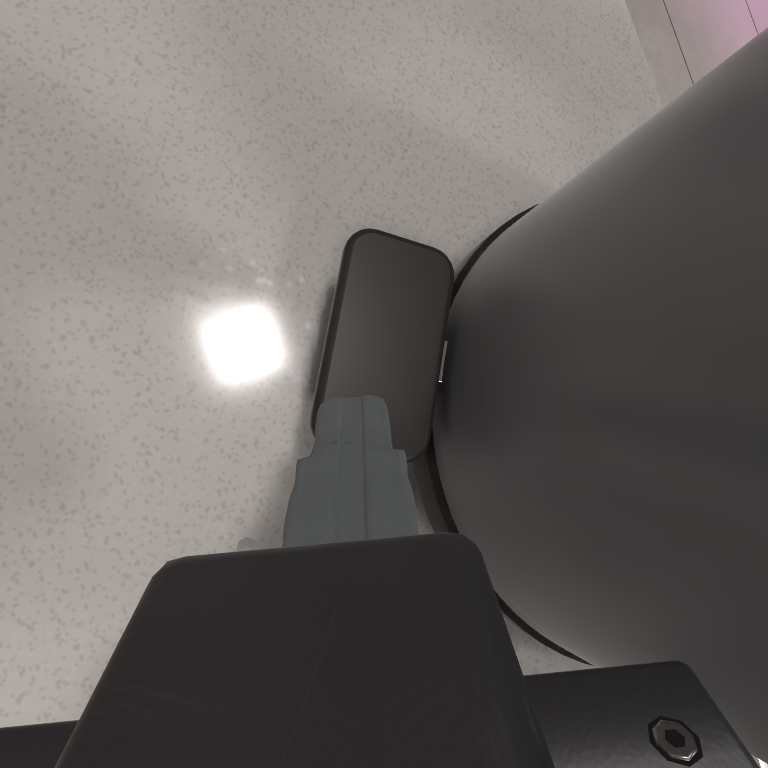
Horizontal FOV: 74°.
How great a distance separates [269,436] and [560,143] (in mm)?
242

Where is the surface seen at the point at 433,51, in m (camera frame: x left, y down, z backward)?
(-0.028, -0.186, -0.287)

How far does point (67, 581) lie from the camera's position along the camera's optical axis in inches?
7.94

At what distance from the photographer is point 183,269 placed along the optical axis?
0.230 meters

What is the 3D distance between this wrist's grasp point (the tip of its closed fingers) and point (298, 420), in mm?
76

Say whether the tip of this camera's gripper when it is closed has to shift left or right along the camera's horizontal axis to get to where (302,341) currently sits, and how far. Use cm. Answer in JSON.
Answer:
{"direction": "left", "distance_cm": 2.9}

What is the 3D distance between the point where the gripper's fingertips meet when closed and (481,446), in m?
0.051

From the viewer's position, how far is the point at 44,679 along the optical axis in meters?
0.195

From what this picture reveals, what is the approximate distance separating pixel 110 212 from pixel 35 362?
0.235ft

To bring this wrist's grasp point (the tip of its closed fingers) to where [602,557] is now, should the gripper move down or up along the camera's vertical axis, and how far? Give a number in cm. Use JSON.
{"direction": "down", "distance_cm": 3.5}

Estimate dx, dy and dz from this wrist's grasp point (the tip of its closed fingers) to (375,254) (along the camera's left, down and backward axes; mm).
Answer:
(-6, -65, -44)

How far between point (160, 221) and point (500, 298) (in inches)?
6.10

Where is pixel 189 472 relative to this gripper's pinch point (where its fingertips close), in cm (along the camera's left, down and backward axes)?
(7.4, 2.6, -5.2)

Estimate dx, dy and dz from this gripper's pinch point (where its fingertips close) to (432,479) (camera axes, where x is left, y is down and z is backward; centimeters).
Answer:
(-3.1, 3.1, -6.0)

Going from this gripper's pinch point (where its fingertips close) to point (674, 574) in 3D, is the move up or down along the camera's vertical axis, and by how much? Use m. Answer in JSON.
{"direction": "down", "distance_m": 0.031}

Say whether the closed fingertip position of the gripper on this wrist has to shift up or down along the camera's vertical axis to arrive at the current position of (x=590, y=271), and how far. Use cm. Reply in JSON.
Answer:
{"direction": "up", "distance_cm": 4.2}

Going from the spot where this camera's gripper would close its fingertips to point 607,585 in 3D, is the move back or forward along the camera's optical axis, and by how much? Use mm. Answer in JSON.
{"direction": "back", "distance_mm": 27}

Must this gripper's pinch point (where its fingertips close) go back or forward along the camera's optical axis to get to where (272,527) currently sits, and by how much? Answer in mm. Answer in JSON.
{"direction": "forward", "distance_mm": 60}

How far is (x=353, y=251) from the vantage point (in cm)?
20.9

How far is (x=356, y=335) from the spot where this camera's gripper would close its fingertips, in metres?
0.049
